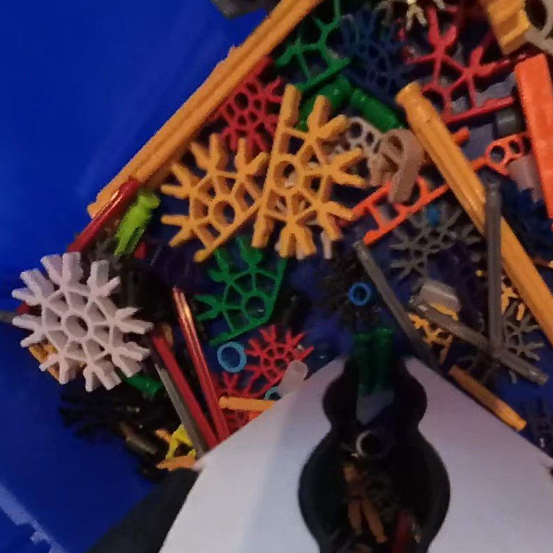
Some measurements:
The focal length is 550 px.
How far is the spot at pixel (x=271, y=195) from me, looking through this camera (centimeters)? The spot at pixel (x=271, y=195) is at a depth of 15.4 centimeters.
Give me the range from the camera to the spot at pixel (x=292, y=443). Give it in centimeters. Measured from the camera, the spot at pixel (x=292, y=443) is 9.8 centimeters away.
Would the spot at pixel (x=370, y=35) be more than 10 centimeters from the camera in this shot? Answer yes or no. Yes
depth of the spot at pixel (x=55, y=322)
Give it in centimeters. The estimated depth of the spot at pixel (x=55, y=322) from the camera is 17.3 centimeters.
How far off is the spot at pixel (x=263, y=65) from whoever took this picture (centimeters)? The spot at pixel (x=263, y=65) lies at roughly 15.3 centimeters from the camera.
